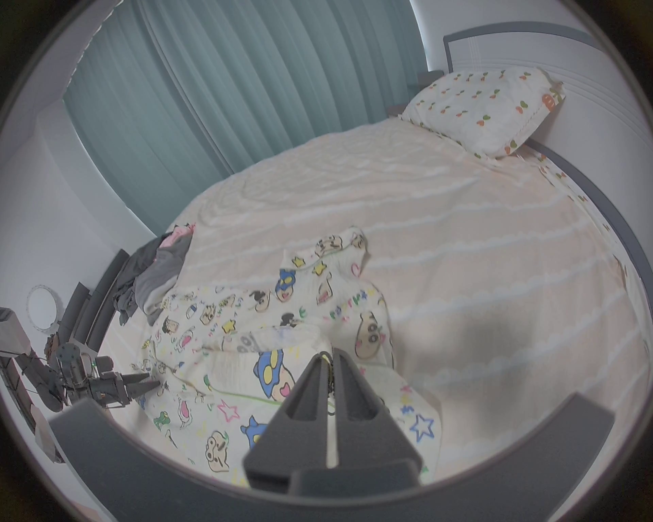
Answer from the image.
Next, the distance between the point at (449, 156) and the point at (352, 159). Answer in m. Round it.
Around 0.29 meters.
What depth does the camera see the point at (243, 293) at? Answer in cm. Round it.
It's roughly 29 centimeters from the lens.
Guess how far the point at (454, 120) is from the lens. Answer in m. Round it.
About 0.38 meters.
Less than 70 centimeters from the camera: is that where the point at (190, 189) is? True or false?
False.
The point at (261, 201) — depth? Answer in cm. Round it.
The depth is 54 centimeters.
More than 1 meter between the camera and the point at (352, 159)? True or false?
False.
